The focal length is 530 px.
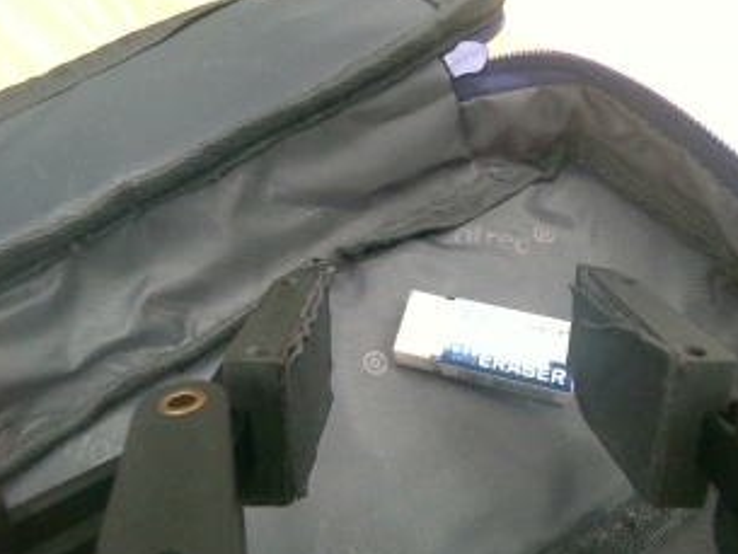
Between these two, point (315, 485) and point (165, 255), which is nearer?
point (315, 485)

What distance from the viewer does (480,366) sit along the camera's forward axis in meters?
0.122

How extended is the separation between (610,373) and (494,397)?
1.93 inches

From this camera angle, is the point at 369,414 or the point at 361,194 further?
the point at 361,194

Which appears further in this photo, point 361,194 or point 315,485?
point 361,194

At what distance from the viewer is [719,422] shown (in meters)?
0.064

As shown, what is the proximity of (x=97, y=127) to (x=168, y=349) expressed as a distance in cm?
7.3

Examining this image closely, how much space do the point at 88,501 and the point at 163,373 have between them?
81mm

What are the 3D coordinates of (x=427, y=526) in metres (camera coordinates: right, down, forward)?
(0.013, 0.055, 0.116)

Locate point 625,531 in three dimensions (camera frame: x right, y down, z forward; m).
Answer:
(0.052, 0.052, 0.103)

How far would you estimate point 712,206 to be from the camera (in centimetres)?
11.9

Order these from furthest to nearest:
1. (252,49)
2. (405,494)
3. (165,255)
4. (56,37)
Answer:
(56,37) > (252,49) > (165,255) > (405,494)

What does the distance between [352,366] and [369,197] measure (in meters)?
0.051

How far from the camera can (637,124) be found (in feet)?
0.433

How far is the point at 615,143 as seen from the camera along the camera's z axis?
0.471 ft

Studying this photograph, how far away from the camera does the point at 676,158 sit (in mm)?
125

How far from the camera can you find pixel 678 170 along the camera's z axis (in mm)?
127

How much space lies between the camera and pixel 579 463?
114mm

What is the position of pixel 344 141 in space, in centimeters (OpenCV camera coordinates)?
(-0.6, -3.8, 14.8)

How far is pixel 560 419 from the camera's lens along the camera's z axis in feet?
0.397

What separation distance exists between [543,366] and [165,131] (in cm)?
11.8

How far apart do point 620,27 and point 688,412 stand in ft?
0.593

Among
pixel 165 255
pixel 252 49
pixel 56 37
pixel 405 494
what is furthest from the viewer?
pixel 56 37
